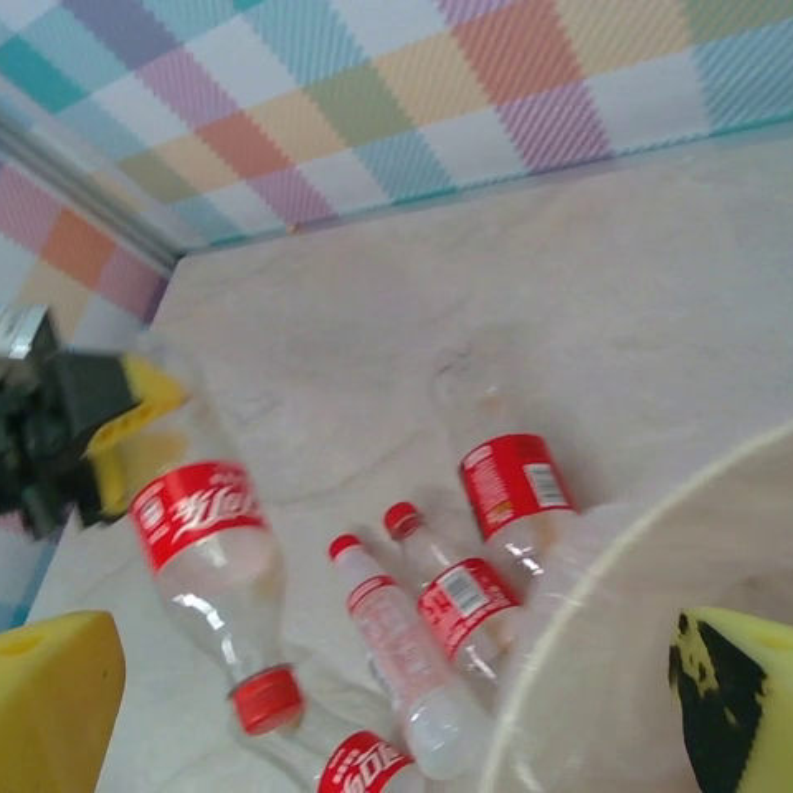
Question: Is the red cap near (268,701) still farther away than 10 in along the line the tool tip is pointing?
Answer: No.

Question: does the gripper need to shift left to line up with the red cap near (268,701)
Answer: Yes.

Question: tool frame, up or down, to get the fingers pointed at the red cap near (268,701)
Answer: Down.

